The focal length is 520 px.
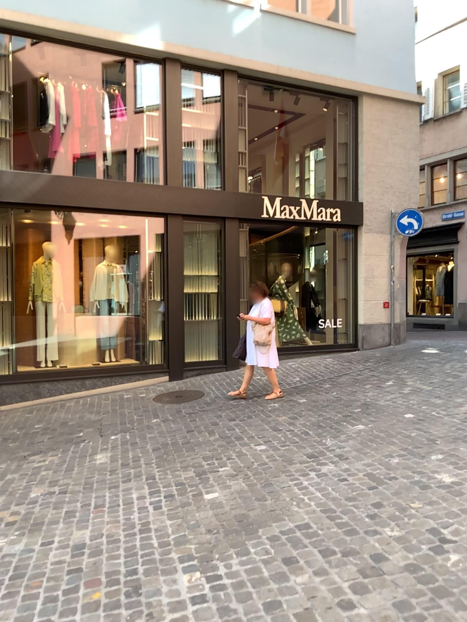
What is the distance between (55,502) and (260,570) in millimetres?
1917

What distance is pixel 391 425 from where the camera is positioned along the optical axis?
490 cm

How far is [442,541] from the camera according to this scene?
2705 millimetres

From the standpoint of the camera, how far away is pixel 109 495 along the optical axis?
154 inches

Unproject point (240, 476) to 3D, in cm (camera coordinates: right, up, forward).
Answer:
(5, -130, 403)

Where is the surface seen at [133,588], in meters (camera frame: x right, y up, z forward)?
(-0.50, -1.39, 2.58)

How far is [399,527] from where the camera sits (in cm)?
291

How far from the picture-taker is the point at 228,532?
310cm

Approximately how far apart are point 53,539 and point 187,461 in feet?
4.91

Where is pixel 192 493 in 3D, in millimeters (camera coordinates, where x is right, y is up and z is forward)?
(-310, -1350, 3799)

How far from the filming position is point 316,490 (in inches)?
140

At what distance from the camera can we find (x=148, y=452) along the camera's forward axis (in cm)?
495

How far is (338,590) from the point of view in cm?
239

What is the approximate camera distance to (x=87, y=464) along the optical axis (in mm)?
4734
